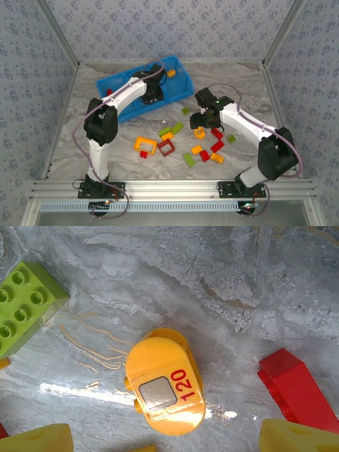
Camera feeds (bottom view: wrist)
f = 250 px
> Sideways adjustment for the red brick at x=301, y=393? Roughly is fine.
Right by 0.08 metres.
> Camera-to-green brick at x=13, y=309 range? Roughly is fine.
Approximately 0.16 metres.
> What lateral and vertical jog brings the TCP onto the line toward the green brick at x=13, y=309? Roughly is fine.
Left by 0.10 metres, then up by 0.02 metres.
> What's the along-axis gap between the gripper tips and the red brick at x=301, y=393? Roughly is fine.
Approximately 0.04 metres.
